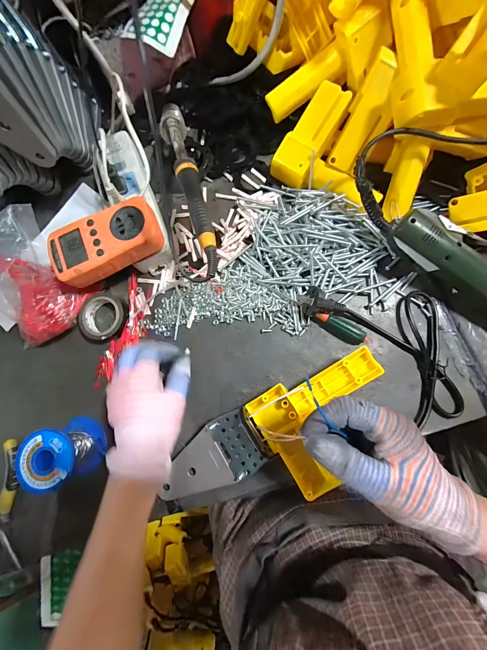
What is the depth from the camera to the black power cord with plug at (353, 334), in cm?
29.8
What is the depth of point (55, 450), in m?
0.270
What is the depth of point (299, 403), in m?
0.272
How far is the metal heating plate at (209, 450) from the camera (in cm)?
29.5
